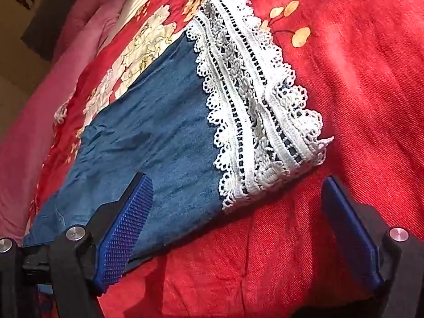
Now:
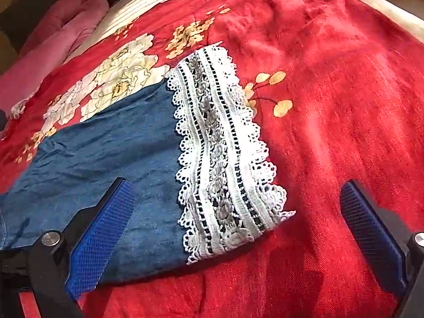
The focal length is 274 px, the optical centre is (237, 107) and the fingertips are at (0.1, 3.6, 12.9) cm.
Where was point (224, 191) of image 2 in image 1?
[256, 127]
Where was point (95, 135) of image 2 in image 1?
[130, 106]
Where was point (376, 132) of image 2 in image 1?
[405, 40]
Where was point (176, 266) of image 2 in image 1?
[214, 215]
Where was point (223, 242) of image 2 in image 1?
[258, 180]
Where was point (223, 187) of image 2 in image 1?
[255, 123]
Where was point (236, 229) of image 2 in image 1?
[271, 164]
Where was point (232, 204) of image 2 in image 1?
[266, 138]
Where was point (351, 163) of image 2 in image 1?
[382, 80]
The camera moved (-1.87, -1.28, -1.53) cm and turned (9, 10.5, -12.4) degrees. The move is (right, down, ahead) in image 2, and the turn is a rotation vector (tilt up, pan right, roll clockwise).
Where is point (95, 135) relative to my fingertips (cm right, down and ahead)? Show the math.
Same point in image 1: (130, 106)
Lens distortion: too large to triangulate
Depth ≈ 28.1 cm
Right of the camera ≈ -16.1 cm
Down from the camera ≈ 3.2 cm
From the fingertips = (right, down, depth) - fingertips = (-16.1, 3.2, 28.1) - (0.1, 3.6, 12.9) = (-16.2, -0.4, 15.2) cm
If I closed now, would that point be between the fingertips? no
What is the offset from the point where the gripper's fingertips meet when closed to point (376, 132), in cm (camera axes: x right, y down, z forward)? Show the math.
Same point in image 1: (405, 40)
Lens distortion: too large to triangulate
Depth ≈ 15.5 cm
Right of the camera ≈ 8.7 cm
Down from the camera ≈ 1.5 cm
From the fingertips = (right, down, depth) - fingertips = (8.7, 1.5, 15.5) - (0.1, 3.6, 12.9) = (8.6, -2.1, 2.6) cm
If I closed now, would that point be between the fingertips? no
